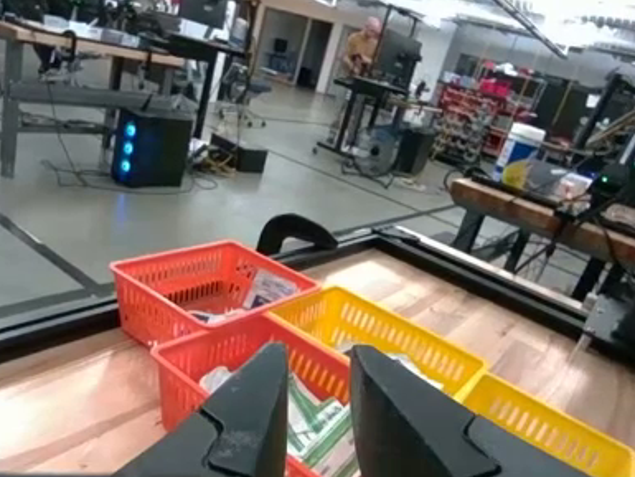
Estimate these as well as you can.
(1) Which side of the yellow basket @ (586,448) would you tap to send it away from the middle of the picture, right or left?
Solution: left
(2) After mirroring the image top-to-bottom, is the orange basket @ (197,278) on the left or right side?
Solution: left
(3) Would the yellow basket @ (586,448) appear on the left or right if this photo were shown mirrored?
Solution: left
